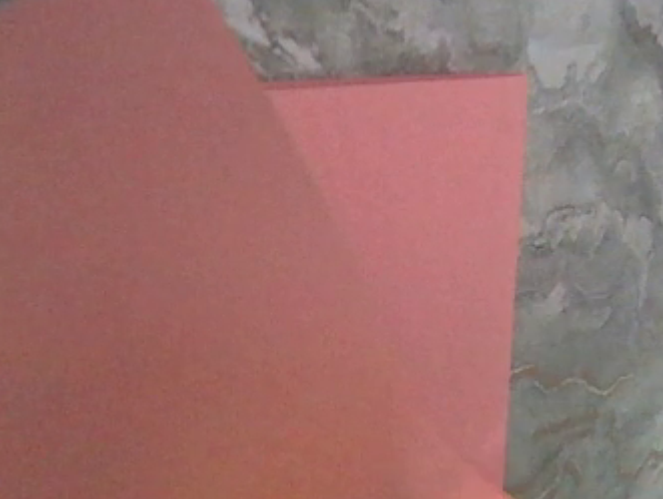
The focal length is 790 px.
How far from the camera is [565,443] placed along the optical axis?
0.123 metres

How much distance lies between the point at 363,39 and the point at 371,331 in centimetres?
2.9

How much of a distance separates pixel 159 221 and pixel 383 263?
2.7 cm

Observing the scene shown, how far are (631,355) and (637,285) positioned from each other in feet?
0.045

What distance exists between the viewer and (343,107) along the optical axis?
75 millimetres

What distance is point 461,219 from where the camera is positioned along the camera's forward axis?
0.090 m

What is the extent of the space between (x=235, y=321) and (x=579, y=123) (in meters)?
0.063

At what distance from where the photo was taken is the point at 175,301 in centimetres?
6.4

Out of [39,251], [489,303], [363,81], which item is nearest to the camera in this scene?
[39,251]

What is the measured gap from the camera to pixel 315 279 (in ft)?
0.242

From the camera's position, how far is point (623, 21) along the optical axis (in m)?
0.113

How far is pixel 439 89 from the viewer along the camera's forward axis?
0.275 ft

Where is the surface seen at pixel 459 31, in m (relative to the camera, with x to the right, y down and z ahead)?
(0.014, -0.024, 0.086)

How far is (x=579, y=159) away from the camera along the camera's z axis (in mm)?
110

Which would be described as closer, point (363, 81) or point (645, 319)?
point (363, 81)

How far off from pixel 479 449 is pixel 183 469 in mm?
47

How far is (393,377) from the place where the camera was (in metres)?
0.084

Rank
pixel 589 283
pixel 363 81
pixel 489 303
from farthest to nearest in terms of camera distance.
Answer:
1. pixel 589 283
2. pixel 489 303
3. pixel 363 81

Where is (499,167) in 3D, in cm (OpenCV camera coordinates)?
(2.0, -1.0, 9.3)

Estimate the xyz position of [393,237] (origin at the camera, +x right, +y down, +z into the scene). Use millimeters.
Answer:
(7, -1, 82)

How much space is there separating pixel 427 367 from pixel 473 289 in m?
0.011

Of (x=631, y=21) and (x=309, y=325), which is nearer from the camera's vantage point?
(x=309, y=325)

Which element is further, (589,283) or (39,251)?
(589,283)
